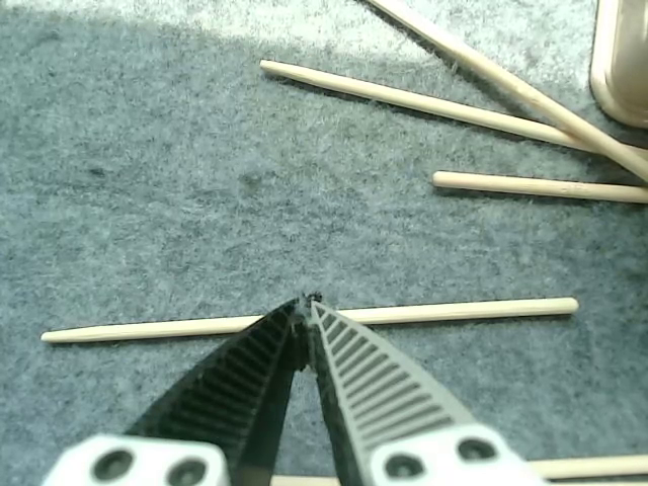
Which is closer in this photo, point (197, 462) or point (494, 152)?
point (197, 462)

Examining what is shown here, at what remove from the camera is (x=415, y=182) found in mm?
172

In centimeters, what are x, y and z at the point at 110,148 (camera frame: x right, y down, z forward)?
(-8.6, -3.8, 18.4)

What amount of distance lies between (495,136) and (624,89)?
45 mm

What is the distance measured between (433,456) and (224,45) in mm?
174

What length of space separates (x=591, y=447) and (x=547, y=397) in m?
0.021

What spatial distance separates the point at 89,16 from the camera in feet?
0.639

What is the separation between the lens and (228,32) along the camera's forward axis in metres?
0.189

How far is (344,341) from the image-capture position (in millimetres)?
109

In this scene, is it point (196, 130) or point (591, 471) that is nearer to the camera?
point (591, 471)

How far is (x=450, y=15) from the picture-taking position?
0.183 m

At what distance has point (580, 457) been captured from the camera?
6.02 inches

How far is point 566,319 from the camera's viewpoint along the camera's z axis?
0.160 metres

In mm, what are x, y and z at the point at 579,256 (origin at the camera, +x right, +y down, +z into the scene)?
(91, 5, 163)

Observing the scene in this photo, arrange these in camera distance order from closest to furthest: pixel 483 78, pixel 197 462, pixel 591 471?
pixel 197 462
pixel 591 471
pixel 483 78

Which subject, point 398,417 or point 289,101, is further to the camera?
point 289,101

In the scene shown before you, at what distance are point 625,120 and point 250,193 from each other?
14.2cm

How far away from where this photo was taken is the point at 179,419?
82 millimetres

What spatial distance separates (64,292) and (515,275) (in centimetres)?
16.9

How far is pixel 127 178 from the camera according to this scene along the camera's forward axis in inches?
7.14

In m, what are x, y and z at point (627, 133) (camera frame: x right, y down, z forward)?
(0.113, -0.041, 0.170)

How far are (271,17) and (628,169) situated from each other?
0.483ft

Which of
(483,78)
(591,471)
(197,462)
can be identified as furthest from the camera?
(483,78)
